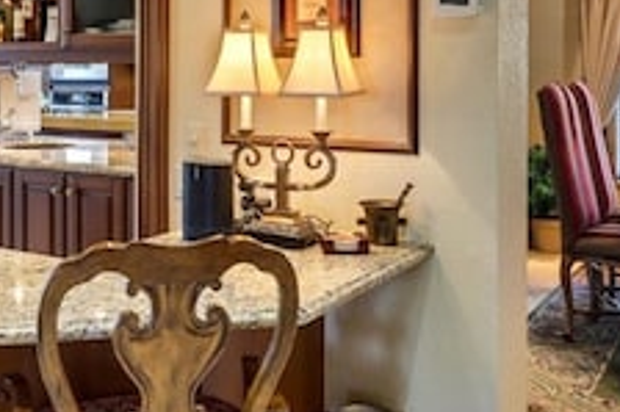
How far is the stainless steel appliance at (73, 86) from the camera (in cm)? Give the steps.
Edge pixels: (44, 90), (110, 90)
Physical size ≈ 34.6 cm
Size in the image = 110 − 44 = 66 px
Focal length ≈ 850 px
Depth = focal length × physical size / size in the image = 850 × 34.6 / 66 = 445.6 cm
